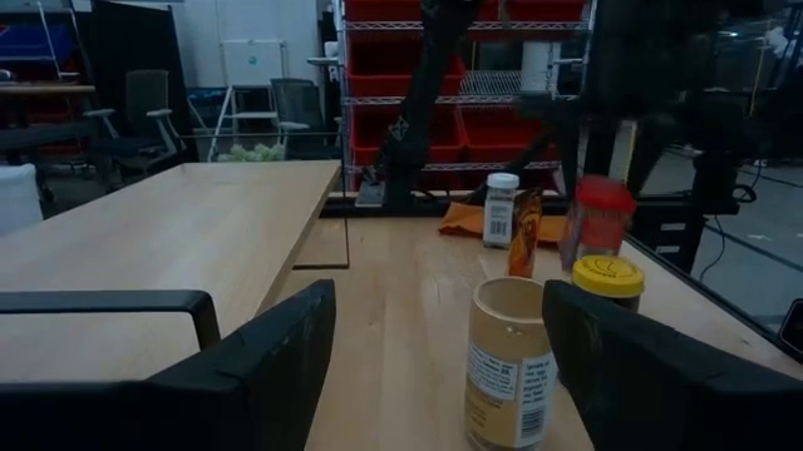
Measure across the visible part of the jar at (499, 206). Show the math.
Actual span ≈ 10.9 cm
Endpoints: (496, 245), (503, 173)
Span in pixels = sqrt((503 - 496)^2 + (245 - 173)^2) = 72 px
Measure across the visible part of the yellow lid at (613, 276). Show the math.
Actual span ≈ 4.9 cm
Endpoints: (572, 276), (643, 276)
Span in pixels = 643 - 572 = 71 px
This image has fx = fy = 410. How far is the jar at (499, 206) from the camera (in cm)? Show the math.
Depth = focal length * actual span / span in pixels = 410 * 10.9 / 72 = 62.1 cm
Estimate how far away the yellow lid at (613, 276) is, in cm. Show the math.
Depth = focal length * actual span / span in pixels = 410 * 4.9 / 71 = 28.3 cm
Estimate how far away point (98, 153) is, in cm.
331.1
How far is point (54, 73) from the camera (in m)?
3.601
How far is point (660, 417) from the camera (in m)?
0.066
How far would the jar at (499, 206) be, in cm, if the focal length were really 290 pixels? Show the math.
Depth = focal length * actual span / span in pixels = 290 * 10.9 / 72 = 43.9 cm
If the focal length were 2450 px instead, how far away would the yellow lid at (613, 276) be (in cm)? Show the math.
Depth = focal length * actual span / span in pixels = 2450 * 4.9 / 71 = 169.1 cm
